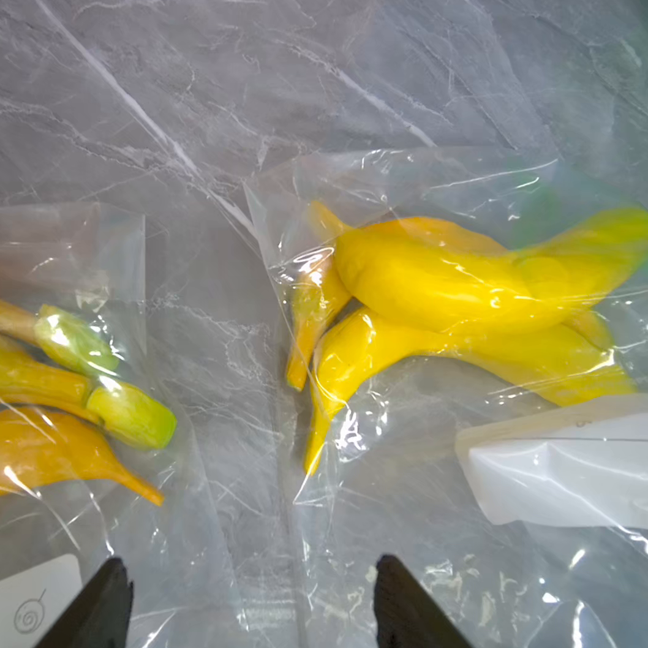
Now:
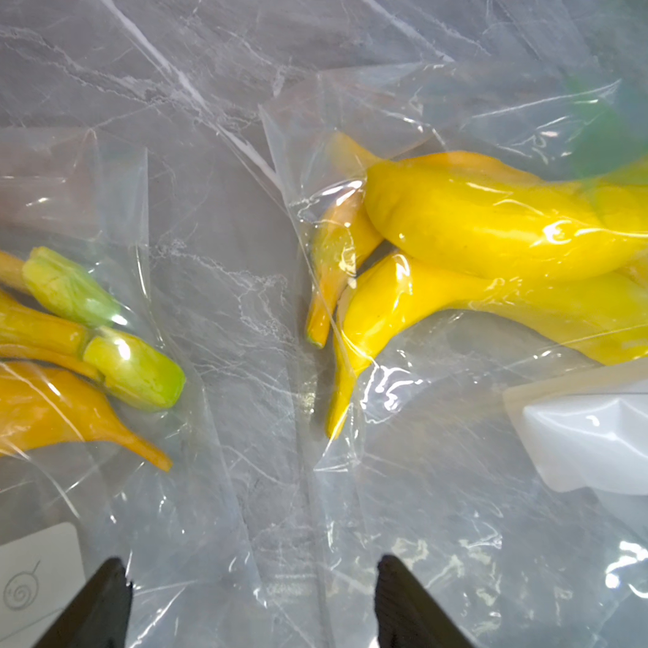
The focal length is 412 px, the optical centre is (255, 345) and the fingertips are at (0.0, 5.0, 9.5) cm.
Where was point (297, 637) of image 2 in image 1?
out of view
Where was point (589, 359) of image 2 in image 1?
[544, 399]
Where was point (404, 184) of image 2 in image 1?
[368, 253]
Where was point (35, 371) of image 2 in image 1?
[43, 416]
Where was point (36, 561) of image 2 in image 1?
[42, 589]
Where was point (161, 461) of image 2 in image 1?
[154, 496]
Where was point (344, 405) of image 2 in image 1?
[319, 443]
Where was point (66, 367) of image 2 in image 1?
[70, 412]
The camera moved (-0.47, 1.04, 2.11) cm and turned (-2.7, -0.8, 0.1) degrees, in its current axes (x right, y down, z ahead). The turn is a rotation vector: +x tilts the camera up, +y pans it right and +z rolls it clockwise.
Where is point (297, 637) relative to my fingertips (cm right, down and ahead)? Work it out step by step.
Same point in image 1: out of view, so can't triangulate
Depth ≈ 17.0 cm
Right of the camera ≈ 1.7 cm
Down from the camera ≈ 11.3 cm
Offset = (right, down, depth) - fingertips = (1.7, 11.3, 17.0) - (0.0, 5.0, 9.5) = (1.7, 6.3, 7.5) cm
Would closing now pinch that exact spot? no
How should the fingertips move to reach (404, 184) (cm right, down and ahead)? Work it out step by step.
Same point in image 1: (368, 253)
Lens distortion: small, but non-square pixels can throw off triangulation
Depth ≈ 15.8 cm
Right of the camera ≈ 5.7 cm
Down from the camera ≈ -5.8 cm
Offset = (right, down, depth) - fingertips = (5.7, -5.8, 15.8) - (0.0, 5.0, 9.5) = (5.7, -10.8, 6.3) cm
Would closing now pinch that exact spot? no
